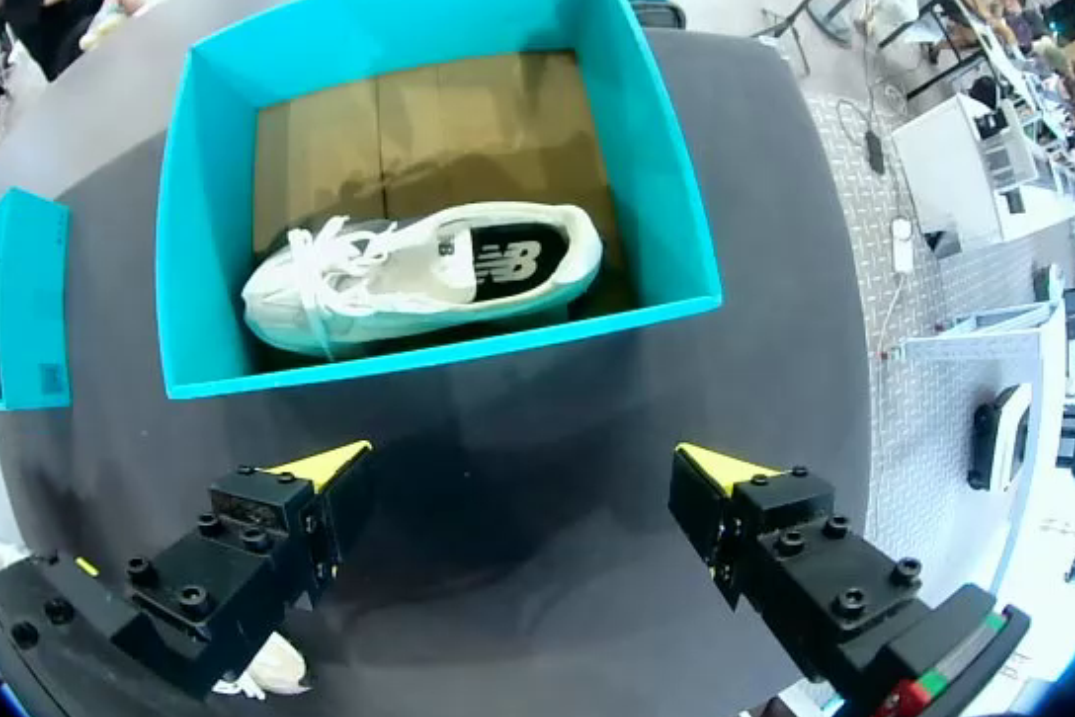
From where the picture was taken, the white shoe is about 10.3 inches away.
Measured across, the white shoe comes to 3.0 inches.
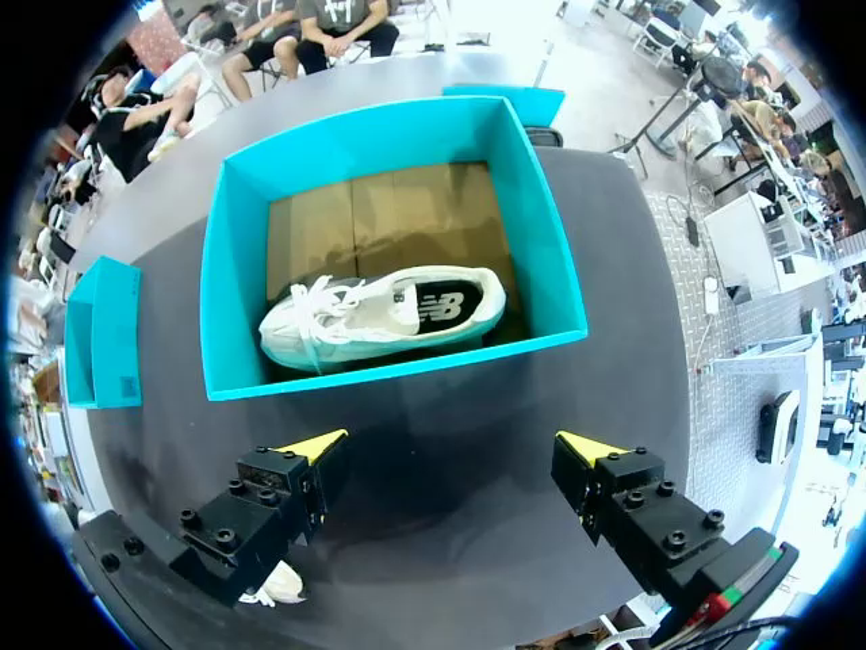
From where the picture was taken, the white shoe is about 10.3 inches away.
